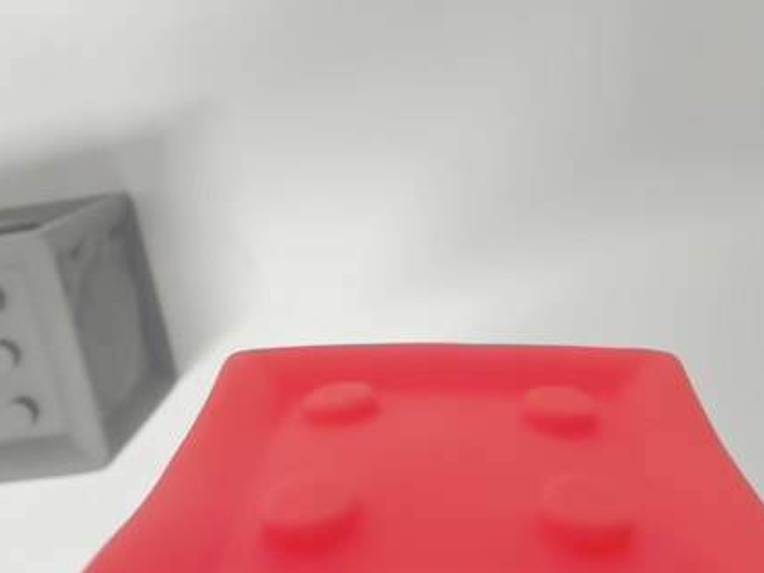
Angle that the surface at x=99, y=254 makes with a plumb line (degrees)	1
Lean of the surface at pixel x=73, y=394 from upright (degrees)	84
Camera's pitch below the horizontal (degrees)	75
